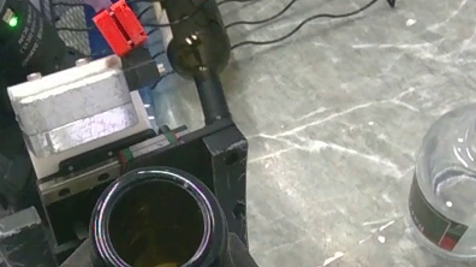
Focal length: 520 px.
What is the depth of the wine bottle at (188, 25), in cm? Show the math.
True size ≈ 6.9 cm
Opposite edges: (162, 34), (219, 15)
Size in pixels = sqrt((219 - 162)^2 + (34 - 15)^2) = 60 px
Distance = focal length * true size / size in pixels = 520 * 6.9 / 60 = 59.8 cm
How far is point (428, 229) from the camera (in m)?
0.45
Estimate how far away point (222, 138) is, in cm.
25.9
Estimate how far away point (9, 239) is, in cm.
22.3
